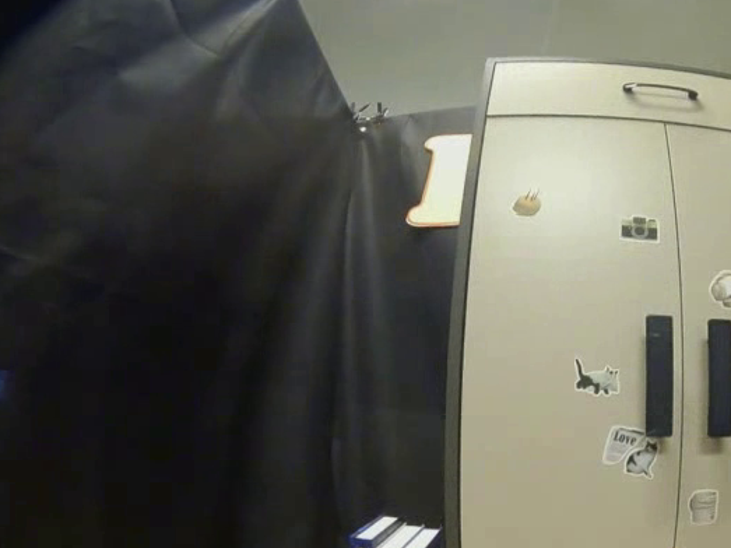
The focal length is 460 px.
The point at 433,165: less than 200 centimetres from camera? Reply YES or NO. YES
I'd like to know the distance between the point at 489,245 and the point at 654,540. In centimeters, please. 43.8 centimetres
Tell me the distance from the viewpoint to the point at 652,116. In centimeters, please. 50.5 centimetres
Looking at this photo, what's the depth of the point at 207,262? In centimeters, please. 75.0 centimetres
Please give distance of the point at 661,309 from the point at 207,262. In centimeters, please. 69.3 centimetres
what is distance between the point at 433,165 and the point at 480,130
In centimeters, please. 53.8 centimetres
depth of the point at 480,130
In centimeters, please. 59.3 centimetres
